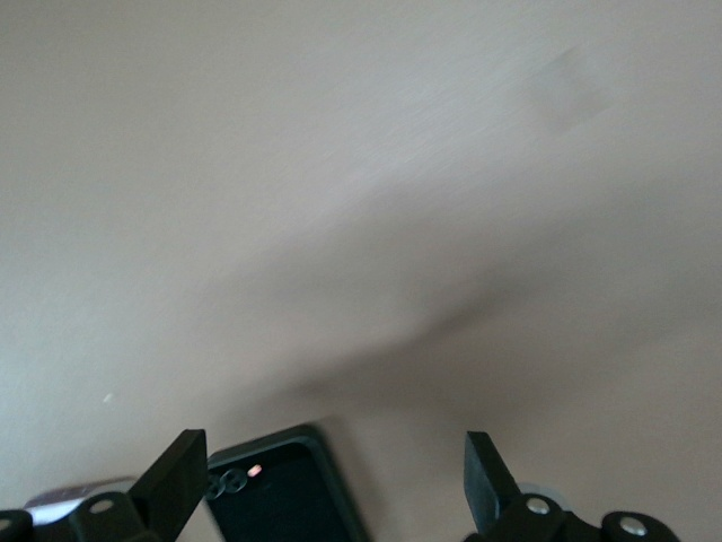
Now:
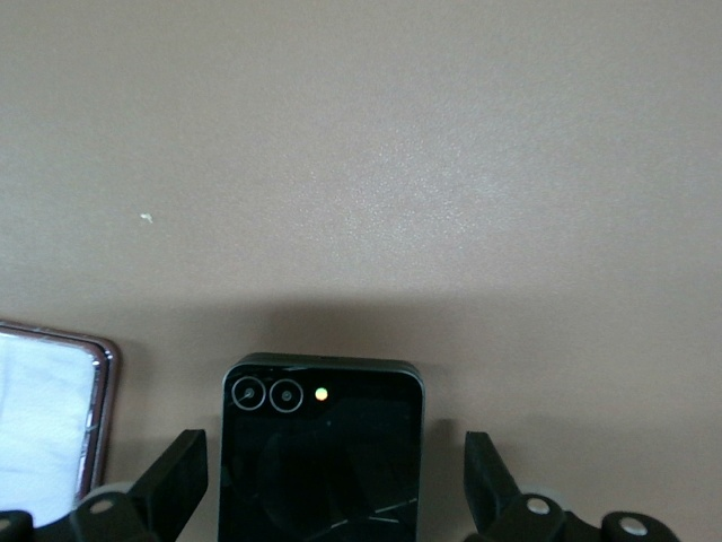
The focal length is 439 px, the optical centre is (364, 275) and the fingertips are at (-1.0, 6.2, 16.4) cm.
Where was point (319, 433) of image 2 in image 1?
[265, 495]
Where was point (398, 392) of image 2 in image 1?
[299, 453]
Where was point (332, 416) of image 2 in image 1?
[267, 482]
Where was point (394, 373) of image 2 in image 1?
[289, 443]
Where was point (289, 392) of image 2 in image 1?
[236, 477]
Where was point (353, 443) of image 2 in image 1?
[287, 493]
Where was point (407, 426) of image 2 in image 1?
[313, 472]
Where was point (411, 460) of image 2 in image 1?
[325, 492]
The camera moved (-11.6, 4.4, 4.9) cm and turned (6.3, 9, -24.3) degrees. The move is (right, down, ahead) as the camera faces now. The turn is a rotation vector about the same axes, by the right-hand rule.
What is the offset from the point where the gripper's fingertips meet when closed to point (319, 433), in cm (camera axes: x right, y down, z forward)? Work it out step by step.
Match in image 1: (265, 495)
Lens distortion: small
With the camera's turn undone = (265, 495) rotated by (-6.3, -9, 24.3) degrees = (77, 490)
Shift in x = 77 - 319 = -242 px
Pixels from centre = 77 - 364 = -287 px
Depth = (focal length * move right - pixels from centre * move ahead) / shift = (439 * (-11.6) - (-287) * 4.9) / (-242) = (-5092.4 - (-1406.3)) / (-242) = -3686.1 / (-242) = 15.2 cm
Right of the camera = (x - centre x) * depth / focal length = (319 - 364) * 15.2 / 439 = -1.6 cm
Down from the camera = (y - centre y) * depth / focal length = (433 - 275) * 15.2 / 439 = 5.5 cm
From the fingertips = (right, down, depth) - fingertips = (-1.6, 5.5, 15.2) - (-1.0, 6.2, 16.4) = (-0.6, -0.7, -1.2) cm
Between the fingers? yes
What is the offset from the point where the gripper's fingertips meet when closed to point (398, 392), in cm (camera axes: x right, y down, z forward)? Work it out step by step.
Match in image 1: (299, 453)
Lens distortion: small
With the camera's turn undone = (299, 453) rotated by (-6.3, -9, 24.3) degrees = (136, 458)
Shift in x = 136 - 398 = -262 px
Pixels from centre = 136 - 364 = -228 px
Depth = (focal length * move right - pixels from centre * move ahead) / shift = (439 * (-11.6) - (-228) * 4.9) / (-262) = (-5092.4 - (-1117.2)) / (-262) = -3975.2 / (-262) = 15.2 cm
Right of the camera = (x - centre x) * depth / focal length = (398 - 364) * 15.2 / 439 = 1.2 cm
Down from the camera = (y - centre y) * depth / focal length = (392 - 275) * 15.2 / 439 = 4.1 cm
From the fingertips = (right, down, depth) - fingertips = (1.2, 4.1, 15.2) - (-1.0, 6.2, 16.4) = (2.2, -2.1, -1.2) cm
Between the fingers? no
